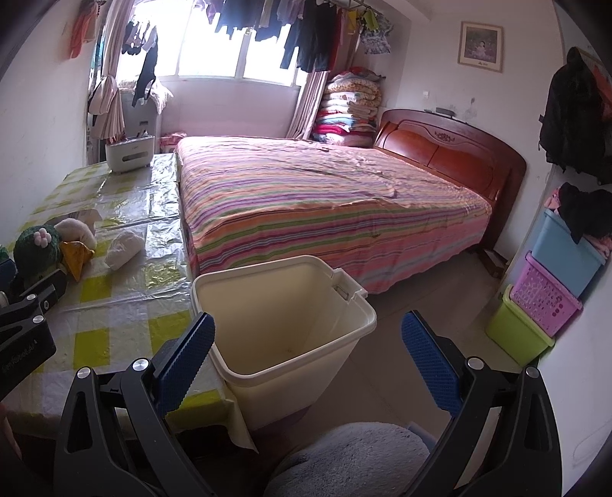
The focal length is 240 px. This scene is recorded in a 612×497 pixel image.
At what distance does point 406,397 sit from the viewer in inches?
24.59

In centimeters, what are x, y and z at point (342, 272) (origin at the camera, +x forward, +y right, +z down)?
(37.1, 5.5, 3.4)

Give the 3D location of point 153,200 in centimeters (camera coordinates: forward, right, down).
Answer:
(49.4, -38.8, -12.7)

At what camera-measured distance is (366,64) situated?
7.703 feet

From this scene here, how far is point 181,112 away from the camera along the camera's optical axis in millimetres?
2063

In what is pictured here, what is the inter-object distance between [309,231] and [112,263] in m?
0.438

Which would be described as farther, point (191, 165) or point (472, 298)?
point (472, 298)

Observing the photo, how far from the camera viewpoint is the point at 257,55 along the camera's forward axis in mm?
2100

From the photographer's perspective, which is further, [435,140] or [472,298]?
[435,140]

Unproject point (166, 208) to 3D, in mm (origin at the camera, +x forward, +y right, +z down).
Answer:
(467, -325, -97)

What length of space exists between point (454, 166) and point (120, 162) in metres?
2.285

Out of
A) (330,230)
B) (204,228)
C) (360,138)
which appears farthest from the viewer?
(360,138)

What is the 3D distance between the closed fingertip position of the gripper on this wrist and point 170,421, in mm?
180

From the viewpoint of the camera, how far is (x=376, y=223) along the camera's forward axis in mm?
705

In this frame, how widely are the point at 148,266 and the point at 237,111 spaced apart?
2.793 meters

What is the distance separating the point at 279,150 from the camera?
120.3 centimetres

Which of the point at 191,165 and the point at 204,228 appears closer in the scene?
the point at 204,228

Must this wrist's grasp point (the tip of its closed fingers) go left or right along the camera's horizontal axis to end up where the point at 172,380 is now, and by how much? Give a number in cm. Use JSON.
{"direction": "left", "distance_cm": 4.9}

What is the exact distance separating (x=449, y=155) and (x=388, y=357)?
1863 mm

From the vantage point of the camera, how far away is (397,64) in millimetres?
1960

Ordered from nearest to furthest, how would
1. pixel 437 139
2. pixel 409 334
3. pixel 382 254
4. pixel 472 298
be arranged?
pixel 409 334
pixel 382 254
pixel 472 298
pixel 437 139

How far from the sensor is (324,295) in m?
0.385

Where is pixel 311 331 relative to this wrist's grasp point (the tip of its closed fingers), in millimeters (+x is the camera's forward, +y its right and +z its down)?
(284, 7, 112)

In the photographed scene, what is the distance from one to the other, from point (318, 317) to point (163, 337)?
0.259m

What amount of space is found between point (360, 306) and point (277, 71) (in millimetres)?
3156

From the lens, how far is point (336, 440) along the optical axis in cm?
15.6

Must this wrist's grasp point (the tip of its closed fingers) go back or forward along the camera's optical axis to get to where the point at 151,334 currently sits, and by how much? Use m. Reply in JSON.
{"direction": "forward", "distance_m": 0.082}
